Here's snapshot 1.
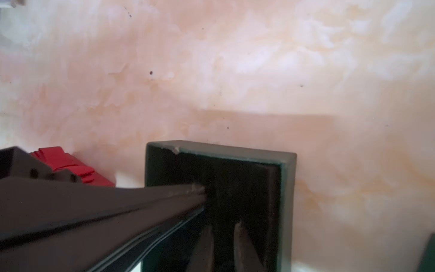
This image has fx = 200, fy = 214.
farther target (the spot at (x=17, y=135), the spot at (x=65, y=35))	the spot at (x=17, y=135)
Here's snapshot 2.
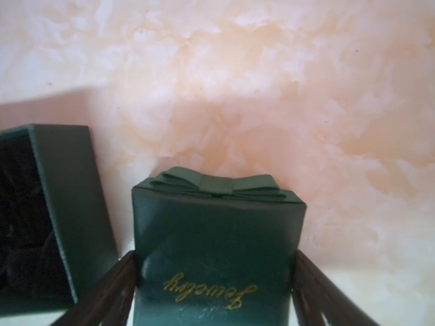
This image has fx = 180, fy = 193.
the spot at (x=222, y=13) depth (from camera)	9.5 centimeters
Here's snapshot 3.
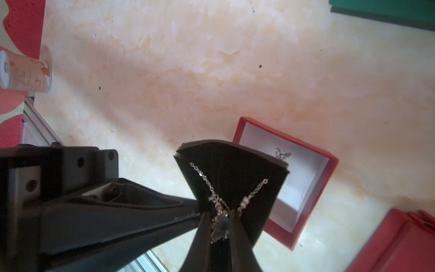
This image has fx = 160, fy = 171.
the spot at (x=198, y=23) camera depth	19.0 centimeters
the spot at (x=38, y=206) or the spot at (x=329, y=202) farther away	the spot at (x=329, y=202)
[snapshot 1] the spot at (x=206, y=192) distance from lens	10.3 centimeters
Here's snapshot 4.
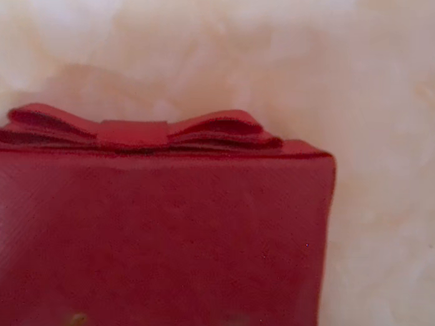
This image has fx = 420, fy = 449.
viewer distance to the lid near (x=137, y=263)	9.0 centimeters
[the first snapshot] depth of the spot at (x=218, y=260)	10.1 centimeters
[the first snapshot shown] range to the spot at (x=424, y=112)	8.6 centimeters
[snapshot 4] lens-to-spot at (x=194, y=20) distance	10.6 centimeters
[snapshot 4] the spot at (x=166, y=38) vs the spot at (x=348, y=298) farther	the spot at (x=348, y=298)
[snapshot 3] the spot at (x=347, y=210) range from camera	13.9 centimeters
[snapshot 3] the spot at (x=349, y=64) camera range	13.1 centimeters
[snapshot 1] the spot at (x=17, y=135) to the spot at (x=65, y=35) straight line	15.5 centimeters
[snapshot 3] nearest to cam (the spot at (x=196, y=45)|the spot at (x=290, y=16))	the spot at (x=290, y=16)
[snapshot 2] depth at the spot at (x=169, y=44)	9.7 centimeters
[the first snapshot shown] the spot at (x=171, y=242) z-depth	11.6 centimeters
